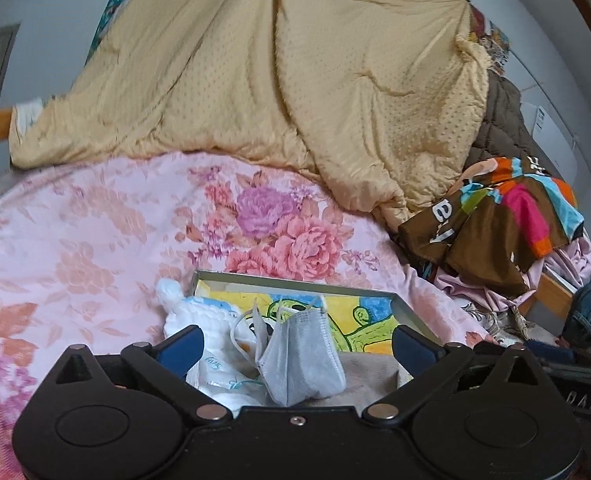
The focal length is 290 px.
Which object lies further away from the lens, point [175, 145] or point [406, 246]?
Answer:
point [406, 246]
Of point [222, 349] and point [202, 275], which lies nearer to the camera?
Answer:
point [222, 349]
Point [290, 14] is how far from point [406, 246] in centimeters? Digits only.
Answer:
78
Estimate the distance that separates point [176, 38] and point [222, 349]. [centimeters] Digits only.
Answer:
87
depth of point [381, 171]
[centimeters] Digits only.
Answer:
70
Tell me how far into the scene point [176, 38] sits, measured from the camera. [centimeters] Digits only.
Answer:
67
